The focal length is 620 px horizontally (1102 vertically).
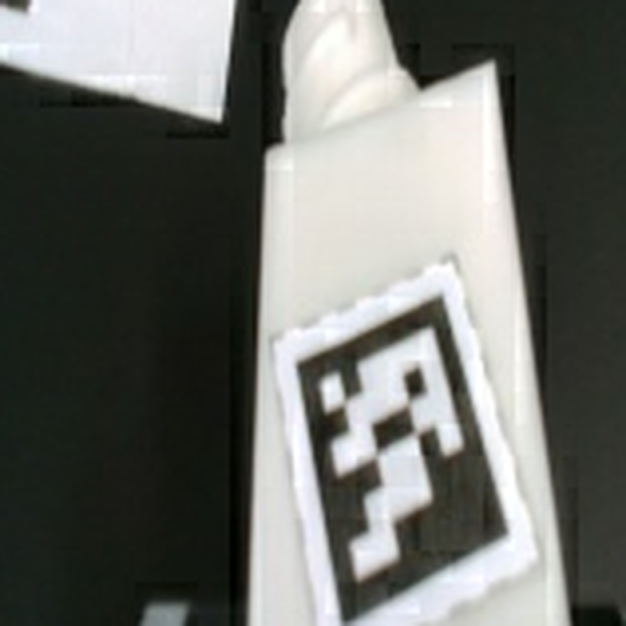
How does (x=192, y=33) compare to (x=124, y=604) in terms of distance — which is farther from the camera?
(x=192, y=33)

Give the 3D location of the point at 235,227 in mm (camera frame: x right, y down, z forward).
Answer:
(-17, -11, 144)

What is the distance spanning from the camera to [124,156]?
5.78 inches

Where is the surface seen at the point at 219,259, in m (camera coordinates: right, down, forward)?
(-0.020, -0.007, 0.141)

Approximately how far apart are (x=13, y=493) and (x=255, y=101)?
0.073 metres

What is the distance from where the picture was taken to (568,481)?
0.132 m

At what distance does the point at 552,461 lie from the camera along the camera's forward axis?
0.436 ft

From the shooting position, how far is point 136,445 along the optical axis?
0.409ft

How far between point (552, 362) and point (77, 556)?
10.3 cm

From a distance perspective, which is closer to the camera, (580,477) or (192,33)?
(580,477)

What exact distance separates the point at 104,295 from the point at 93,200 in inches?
0.58

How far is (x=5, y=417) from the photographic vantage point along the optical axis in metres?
0.124

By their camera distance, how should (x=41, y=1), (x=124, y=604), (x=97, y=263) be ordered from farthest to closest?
(x=41, y=1) → (x=97, y=263) → (x=124, y=604)

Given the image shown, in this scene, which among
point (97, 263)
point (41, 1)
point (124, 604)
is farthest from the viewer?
point (41, 1)

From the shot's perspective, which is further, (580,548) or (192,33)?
(192,33)

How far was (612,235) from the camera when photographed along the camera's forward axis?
157mm

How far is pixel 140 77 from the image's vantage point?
154 millimetres

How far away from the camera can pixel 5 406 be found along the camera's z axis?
0.125 meters

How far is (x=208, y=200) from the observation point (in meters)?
0.145

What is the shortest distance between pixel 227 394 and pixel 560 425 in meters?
0.073

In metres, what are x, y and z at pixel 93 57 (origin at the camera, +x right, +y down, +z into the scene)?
(-0.052, -0.034, 0.155)

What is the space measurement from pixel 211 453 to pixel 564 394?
3.10 inches

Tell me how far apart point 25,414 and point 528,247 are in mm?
113
